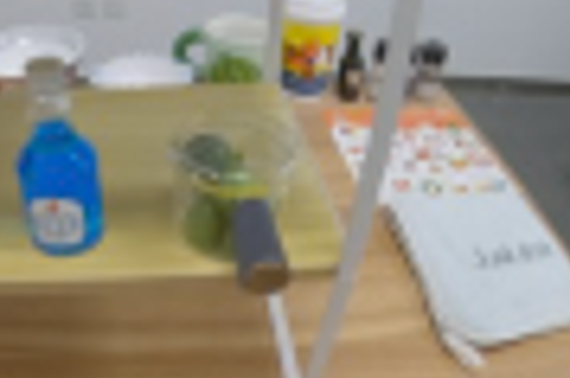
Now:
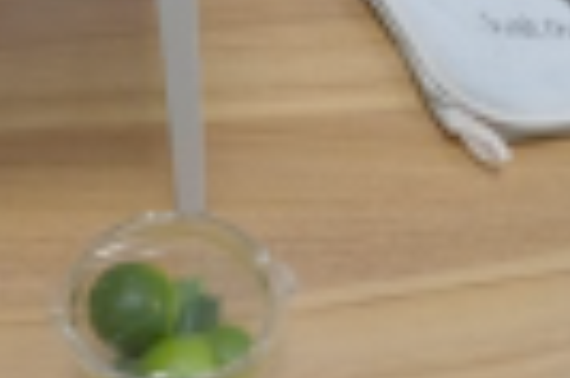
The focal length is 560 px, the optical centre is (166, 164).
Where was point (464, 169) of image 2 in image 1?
[455, 374]
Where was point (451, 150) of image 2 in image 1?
[447, 361]
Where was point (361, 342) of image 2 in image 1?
out of view
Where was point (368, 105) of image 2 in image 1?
[397, 330]
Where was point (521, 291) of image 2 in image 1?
out of view
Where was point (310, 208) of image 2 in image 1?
out of view
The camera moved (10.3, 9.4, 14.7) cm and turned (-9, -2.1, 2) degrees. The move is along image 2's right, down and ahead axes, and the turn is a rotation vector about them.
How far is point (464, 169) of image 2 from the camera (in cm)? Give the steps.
Match in image 1: (455, 374)
Lens distortion: too large to triangulate
Depth by eye ≈ 24.6 cm
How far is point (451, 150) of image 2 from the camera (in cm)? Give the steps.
Match in image 1: (447, 361)
Lens distortion: too large to triangulate
Depth by eye ≈ 25.6 cm
